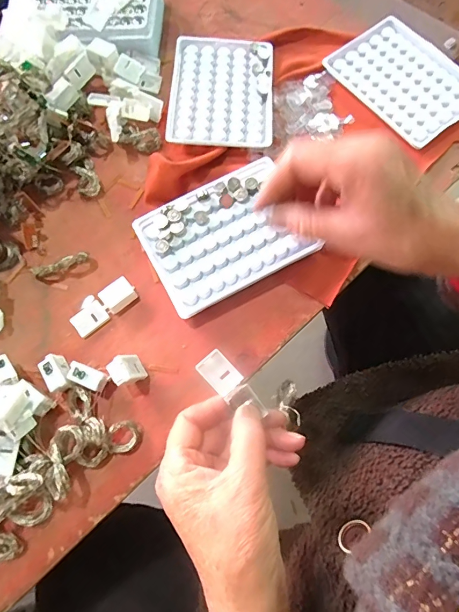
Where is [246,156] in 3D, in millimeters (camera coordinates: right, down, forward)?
(15, -137, 374)

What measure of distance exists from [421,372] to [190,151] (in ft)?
0.975

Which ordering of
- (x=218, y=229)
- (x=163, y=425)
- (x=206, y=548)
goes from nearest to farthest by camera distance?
(x=206, y=548), (x=163, y=425), (x=218, y=229)

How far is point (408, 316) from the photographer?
0.427 meters

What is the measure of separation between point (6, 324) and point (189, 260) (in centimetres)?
15.7

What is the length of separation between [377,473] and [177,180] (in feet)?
0.928

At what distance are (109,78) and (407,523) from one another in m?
0.432

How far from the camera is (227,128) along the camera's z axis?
1.219ft

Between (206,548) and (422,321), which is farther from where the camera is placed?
(422,321)

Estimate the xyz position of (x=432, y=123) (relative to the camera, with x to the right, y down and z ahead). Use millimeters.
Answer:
(185, -166, 371)

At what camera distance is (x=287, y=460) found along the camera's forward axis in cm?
26.7

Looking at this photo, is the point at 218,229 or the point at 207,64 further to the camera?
the point at 207,64

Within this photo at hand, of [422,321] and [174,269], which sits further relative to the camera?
[422,321]

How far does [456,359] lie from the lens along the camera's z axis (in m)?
0.380

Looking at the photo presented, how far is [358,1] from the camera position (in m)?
1.178

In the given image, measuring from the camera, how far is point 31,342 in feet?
1.059

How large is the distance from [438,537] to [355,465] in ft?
0.501

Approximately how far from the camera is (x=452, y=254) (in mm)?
240

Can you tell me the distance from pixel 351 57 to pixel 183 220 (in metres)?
0.241

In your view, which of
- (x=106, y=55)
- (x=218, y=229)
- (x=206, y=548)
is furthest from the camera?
(x=106, y=55)

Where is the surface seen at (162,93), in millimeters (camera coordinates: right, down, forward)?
(-66, -211, 404)

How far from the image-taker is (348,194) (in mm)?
237

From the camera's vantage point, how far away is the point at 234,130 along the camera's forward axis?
371mm
